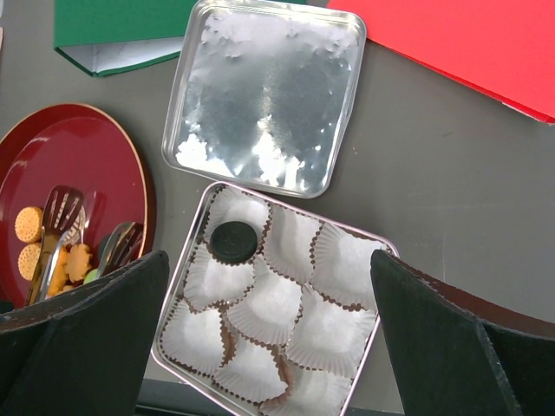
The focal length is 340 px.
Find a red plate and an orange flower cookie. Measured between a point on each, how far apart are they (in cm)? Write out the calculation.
Red plate: at (72, 145), depth ≈ 45.1 cm
Orange flower cookie: at (29, 217), depth ≈ 44.4 cm
Difference across the image ≈ 11.0 cm
Depth difference = 45.1 − 44.4 = 0.7 cm
Distance = √(difference across the image² + depth difference²) = √(11.0² + 0.7²) = 11.0 cm
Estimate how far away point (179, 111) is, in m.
0.376
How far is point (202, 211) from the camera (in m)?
0.326
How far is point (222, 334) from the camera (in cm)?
31.9
